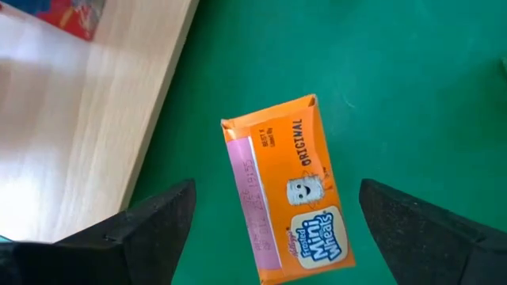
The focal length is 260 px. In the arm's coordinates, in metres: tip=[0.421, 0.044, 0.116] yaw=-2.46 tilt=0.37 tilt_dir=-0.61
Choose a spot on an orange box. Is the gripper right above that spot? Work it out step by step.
Orange box: pixel (275, 138)
Going straight down, the gripper lands at: (279, 189)
Error right in the image: about -0.002 m
Error up in the image: about 0.021 m
Image right, in the arm's axes = (cos(yaw), sin(yaw)) = (cos(-2.46), sin(-2.46)) = (-0.777, -0.630)
Image up, in the arm's axes = (-sin(yaw), cos(yaw)) = (0.630, -0.777)
Move = error right * image right + error up * image up = -0.002 * (-0.777, -0.630) + 0.021 * (0.630, -0.777) = (0.015, -0.015) m
Goal = tip + move = (0.421, 0.044) + (0.015, -0.015) = (0.436, 0.029) m
Distance to move = sqrt(0.015^2 + (-0.015)^2) = 0.021 m
Lined up (within 0.02 m)? 0.021 >= 0.02, so no
